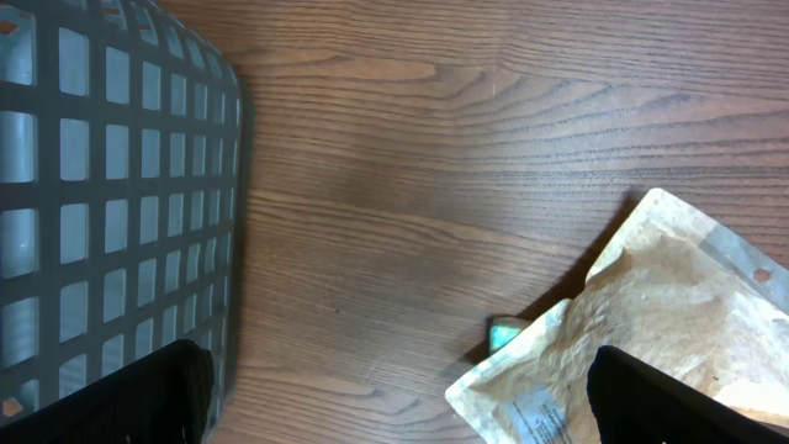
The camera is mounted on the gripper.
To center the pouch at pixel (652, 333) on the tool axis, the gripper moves 0.15 m right and 0.09 m down.
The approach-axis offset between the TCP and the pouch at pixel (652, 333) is 0.11 m.
